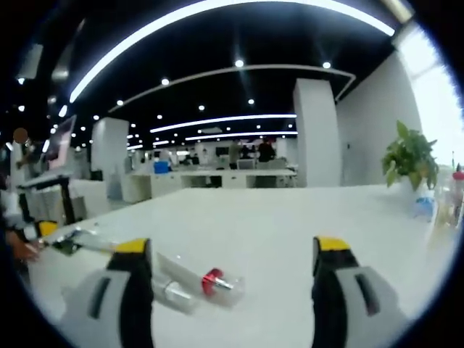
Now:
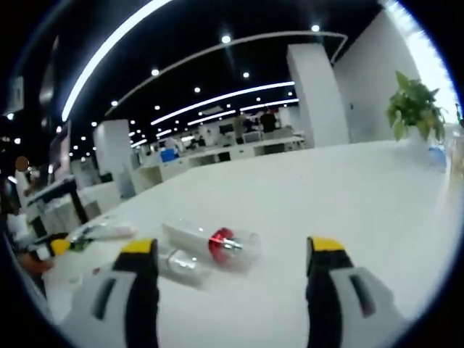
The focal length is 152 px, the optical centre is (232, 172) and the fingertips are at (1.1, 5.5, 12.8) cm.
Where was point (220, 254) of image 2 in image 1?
[210, 289]
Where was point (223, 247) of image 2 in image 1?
[214, 285]
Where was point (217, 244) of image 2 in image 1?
[210, 283]
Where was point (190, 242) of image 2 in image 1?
[184, 275]
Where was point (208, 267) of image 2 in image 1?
[198, 298]
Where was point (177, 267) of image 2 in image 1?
[172, 296]
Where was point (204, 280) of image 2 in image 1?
[194, 309]
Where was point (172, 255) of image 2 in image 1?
[168, 286]
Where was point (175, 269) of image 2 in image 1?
[169, 297]
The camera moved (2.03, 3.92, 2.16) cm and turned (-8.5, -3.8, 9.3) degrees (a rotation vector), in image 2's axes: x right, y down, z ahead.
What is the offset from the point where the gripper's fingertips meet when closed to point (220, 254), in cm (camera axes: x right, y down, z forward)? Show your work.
Match in image 1: (210, 289)
Lens distortion: too large to triangulate
Depth by eye ≈ 16.0 cm
Right of the camera ≈ -1.4 cm
Down from the camera ≈ 9.6 cm
Offset = (right, down, depth) - fingertips = (-1.4, 9.6, 16.0) - (1.1, 5.5, 12.8) = (-2.5, 4.1, 3.2) cm
Is that point where the fingertips would close? no
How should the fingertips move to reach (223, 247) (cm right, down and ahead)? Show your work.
Match in image 1: (214, 285)
Lens distortion: too large to triangulate
Depth by eye ≈ 15.9 cm
Right of the camera ≈ -1.0 cm
Down from the camera ≈ 8.6 cm
Offset = (right, down, depth) - fingertips = (-1.0, 8.6, 15.9) - (1.1, 5.5, 12.8) = (-2.1, 3.1, 3.1) cm
Is that point where the fingertips would close? no
